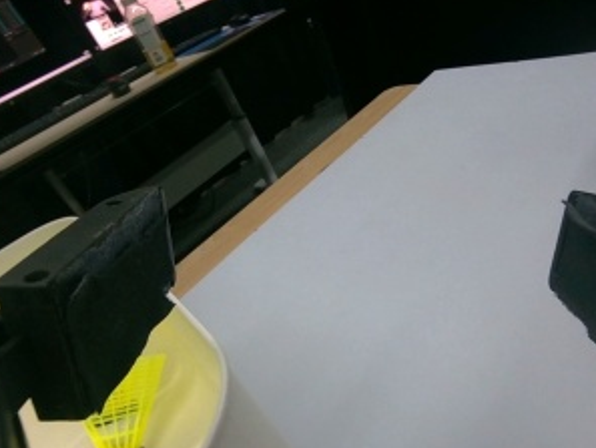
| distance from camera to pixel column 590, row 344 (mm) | 227 |
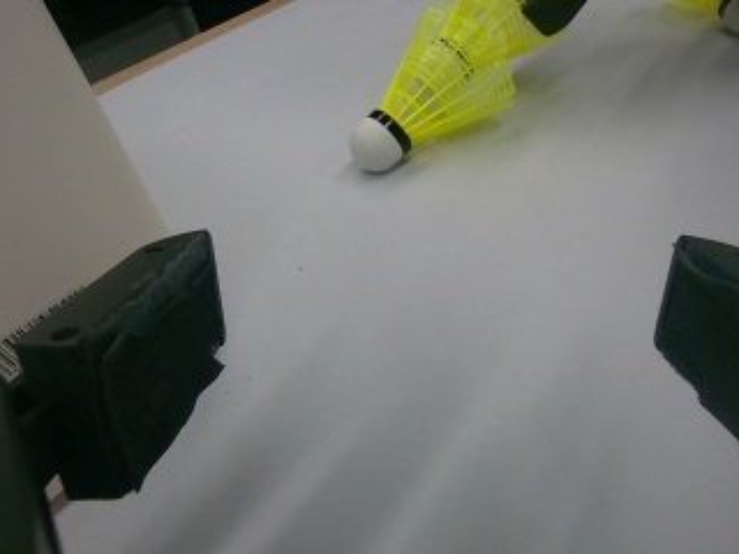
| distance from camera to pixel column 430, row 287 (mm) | 186 |
